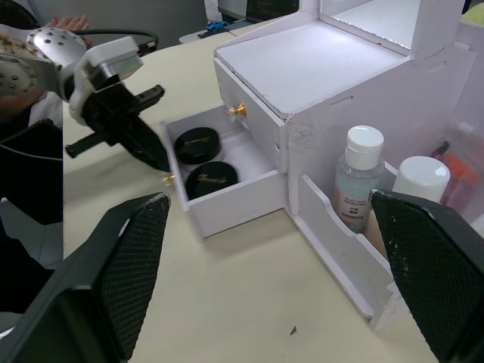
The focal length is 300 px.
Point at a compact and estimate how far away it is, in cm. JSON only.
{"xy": [199, 147], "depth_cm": 32.7}
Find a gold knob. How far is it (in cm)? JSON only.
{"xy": [239, 110], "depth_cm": 27.8}
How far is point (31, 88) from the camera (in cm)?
30.6
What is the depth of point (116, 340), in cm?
6.3
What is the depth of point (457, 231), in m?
0.067
